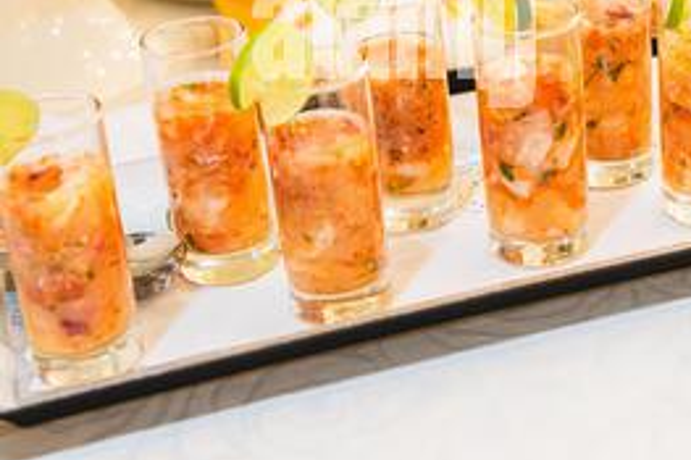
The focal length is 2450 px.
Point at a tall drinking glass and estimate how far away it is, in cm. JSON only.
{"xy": [332, 193], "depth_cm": 87.7}
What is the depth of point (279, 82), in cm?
86.6
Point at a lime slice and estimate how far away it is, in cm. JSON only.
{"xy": [274, 72], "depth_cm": 86.7}
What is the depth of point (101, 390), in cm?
86.0
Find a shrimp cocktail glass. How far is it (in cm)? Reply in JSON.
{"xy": [529, 114], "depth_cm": 89.2}
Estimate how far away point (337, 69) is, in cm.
87.7
